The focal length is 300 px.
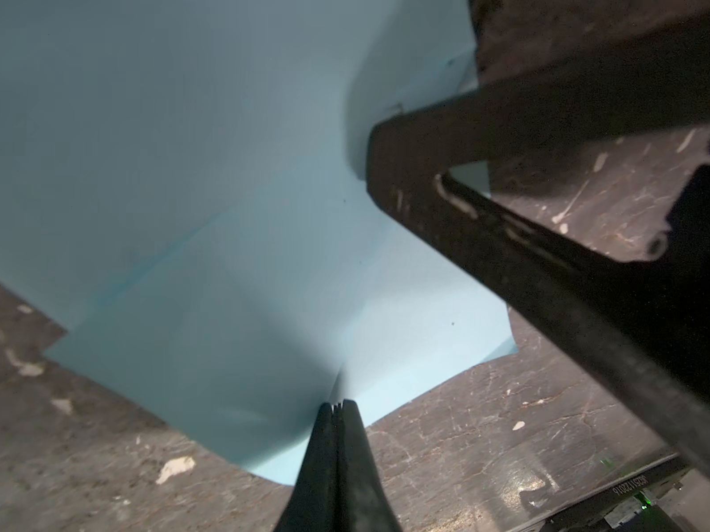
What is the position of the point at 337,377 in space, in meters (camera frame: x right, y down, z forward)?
(-0.006, 0.033, 0.096)

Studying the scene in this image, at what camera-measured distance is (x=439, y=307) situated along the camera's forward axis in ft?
0.317

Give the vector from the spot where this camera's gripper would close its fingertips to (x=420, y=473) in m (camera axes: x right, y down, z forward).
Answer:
(0.038, 0.048, 0.056)

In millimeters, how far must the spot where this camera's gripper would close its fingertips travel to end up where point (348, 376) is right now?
14

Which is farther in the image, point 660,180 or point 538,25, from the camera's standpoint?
point 660,180

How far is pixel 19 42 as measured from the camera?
0.038 metres

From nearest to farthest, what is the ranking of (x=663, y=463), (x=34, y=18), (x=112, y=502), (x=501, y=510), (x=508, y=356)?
(x=34, y=18) → (x=112, y=502) → (x=508, y=356) → (x=501, y=510) → (x=663, y=463)

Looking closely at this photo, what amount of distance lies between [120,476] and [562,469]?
0.893 ft

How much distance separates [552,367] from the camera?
0.480ft

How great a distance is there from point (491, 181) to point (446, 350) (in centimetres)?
5.6

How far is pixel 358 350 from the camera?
3.66 inches

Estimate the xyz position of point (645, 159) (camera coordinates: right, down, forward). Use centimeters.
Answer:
(9.2, -3.2, 9.8)

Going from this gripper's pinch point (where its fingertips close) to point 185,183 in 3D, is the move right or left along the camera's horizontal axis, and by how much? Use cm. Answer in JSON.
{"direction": "left", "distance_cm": 2.7}

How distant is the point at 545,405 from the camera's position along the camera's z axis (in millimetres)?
164

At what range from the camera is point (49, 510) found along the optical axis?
0.082 meters

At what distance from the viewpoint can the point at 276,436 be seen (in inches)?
3.91

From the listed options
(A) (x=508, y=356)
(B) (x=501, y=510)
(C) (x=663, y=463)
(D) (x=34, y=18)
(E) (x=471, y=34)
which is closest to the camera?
(D) (x=34, y=18)

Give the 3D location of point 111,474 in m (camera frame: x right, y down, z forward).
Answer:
(-0.070, 0.056, 0.084)

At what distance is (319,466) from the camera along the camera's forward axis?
0.071m

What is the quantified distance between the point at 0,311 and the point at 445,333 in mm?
111

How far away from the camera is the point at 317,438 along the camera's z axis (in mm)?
80

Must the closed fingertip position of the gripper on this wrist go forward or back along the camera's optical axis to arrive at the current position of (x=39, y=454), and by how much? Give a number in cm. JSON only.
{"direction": "back", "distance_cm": 2.4}

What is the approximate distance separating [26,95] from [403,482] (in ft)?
0.590

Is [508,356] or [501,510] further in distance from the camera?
[501,510]

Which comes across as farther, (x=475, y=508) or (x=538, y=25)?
(x=475, y=508)

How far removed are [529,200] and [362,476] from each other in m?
0.082

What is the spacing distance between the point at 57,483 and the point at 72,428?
2.1 centimetres
